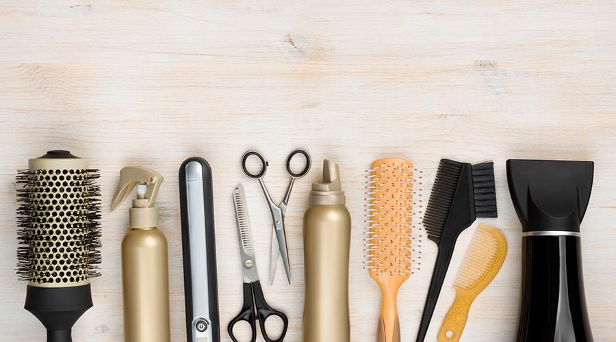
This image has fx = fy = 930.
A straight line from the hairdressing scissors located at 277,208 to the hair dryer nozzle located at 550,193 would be 33 cm long.
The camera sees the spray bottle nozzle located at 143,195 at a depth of 109 cm.
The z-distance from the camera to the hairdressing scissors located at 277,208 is 113 cm.
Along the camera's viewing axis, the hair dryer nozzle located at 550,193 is 111 cm out.
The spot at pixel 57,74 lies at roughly 114 cm from the camera.
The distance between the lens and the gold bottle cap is 109 cm.
